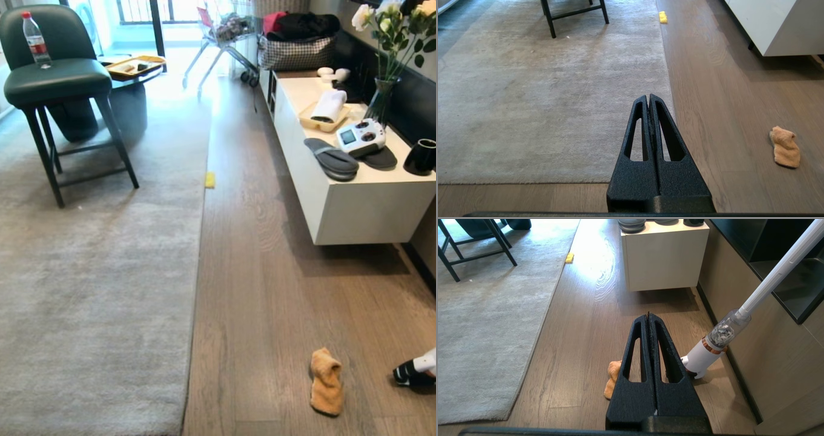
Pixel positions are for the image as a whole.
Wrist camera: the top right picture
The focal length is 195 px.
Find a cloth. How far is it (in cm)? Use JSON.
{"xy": [785, 146], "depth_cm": 75.1}
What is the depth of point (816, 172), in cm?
72.6
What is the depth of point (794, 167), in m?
0.738
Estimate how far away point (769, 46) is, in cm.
94.2
